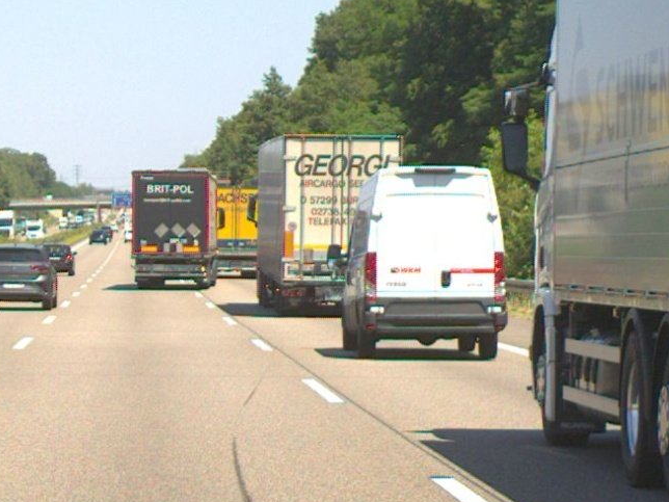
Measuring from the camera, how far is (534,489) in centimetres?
2244

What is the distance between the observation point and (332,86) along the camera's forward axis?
76.6 meters

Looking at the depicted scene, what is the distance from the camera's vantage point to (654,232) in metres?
23.2

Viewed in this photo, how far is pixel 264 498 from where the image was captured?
2125 cm

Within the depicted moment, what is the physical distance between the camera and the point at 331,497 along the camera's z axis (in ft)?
71.1
